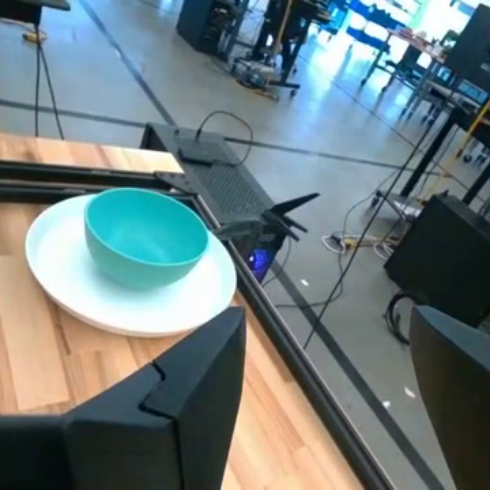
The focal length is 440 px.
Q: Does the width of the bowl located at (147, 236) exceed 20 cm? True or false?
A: false
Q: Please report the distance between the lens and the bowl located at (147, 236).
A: around 60 cm
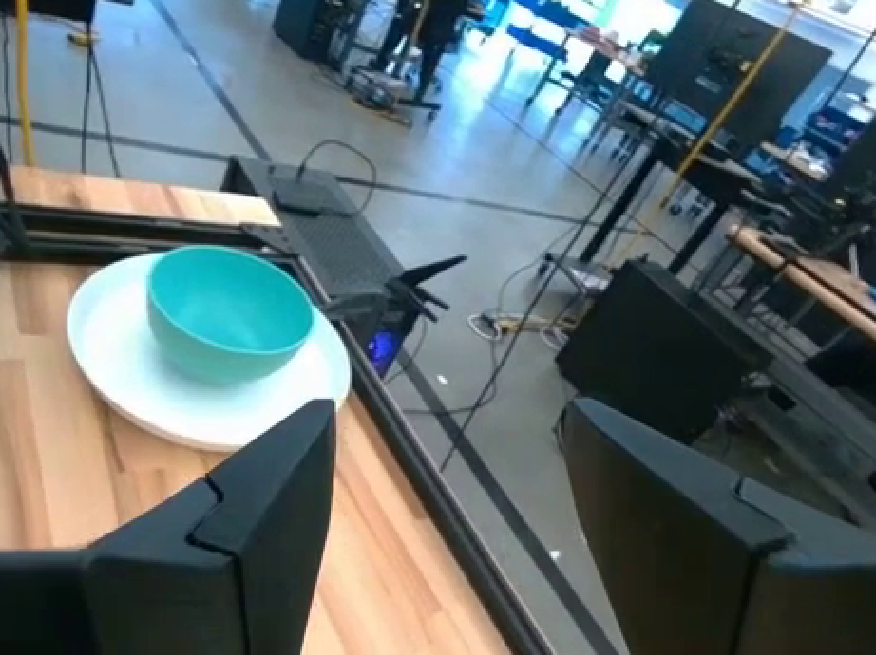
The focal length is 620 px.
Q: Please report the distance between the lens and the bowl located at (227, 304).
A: around 61 cm
